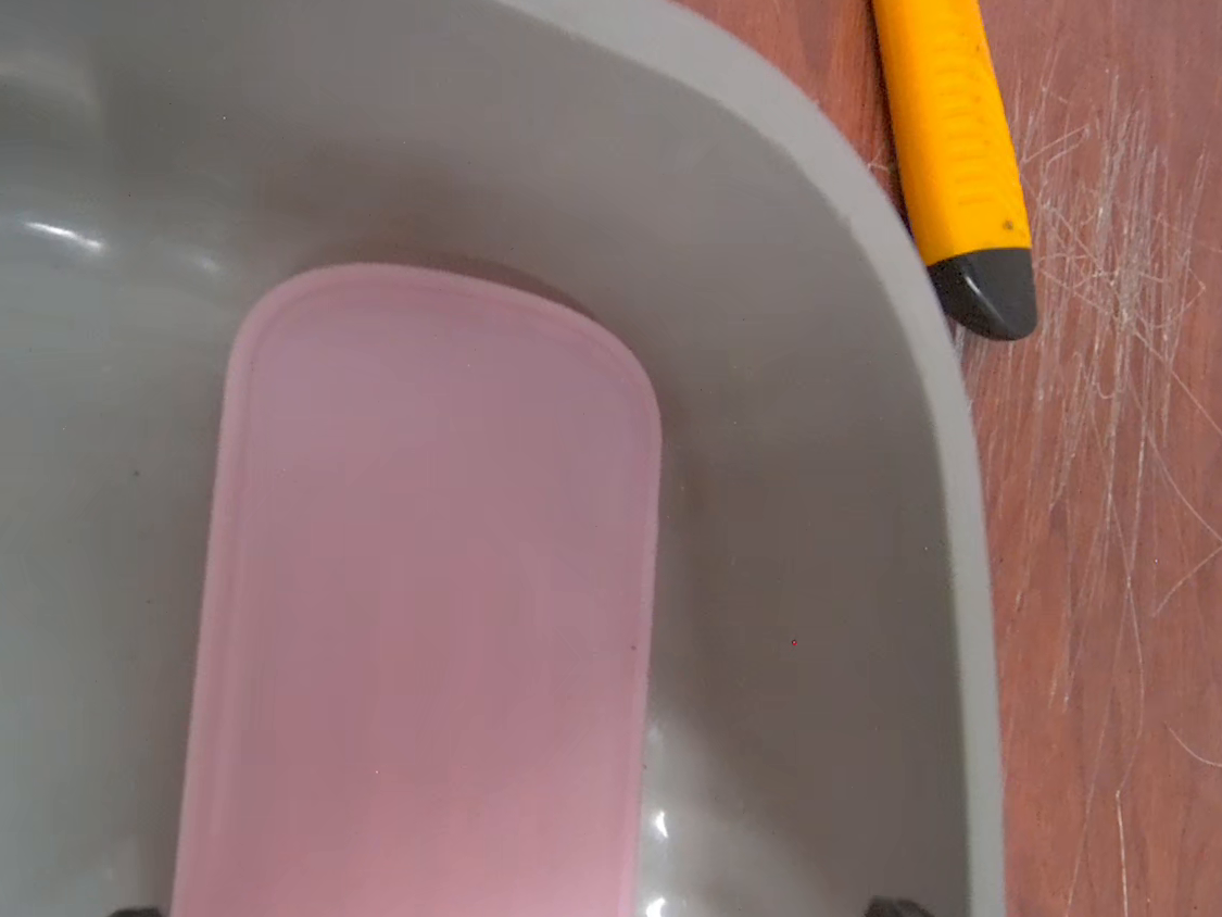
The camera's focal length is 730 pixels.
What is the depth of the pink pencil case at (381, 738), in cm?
13.1
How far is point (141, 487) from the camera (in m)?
0.108
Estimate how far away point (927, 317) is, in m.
0.104
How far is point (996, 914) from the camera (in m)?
0.109
